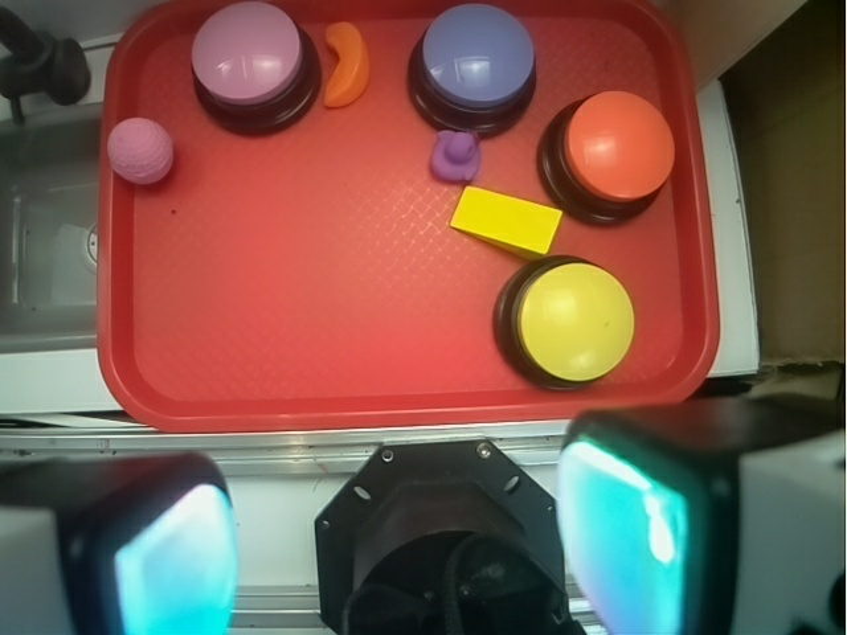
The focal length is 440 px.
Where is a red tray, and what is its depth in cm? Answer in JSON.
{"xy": [396, 384], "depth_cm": 28.6}
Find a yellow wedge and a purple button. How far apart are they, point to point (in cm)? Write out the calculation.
Yellow wedge: pixel (507, 220), depth ~ 27.7 cm
Purple button: pixel (475, 54), depth ~ 26.3 cm
Offset in the image plane ~ 10.3 cm
Depth offset = 27.7 - 26.3 = 1.4 cm
Total distance = sqrt(offset in the image plane**2 + depth offset**2) = sqrt(10.3**2 + 1.4**2) = 10.4 cm
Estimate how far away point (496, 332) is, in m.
0.284
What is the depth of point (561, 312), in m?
0.255
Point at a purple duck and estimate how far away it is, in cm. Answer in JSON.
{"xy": [455, 154], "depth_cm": 27.1}
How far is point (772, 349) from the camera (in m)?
0.294
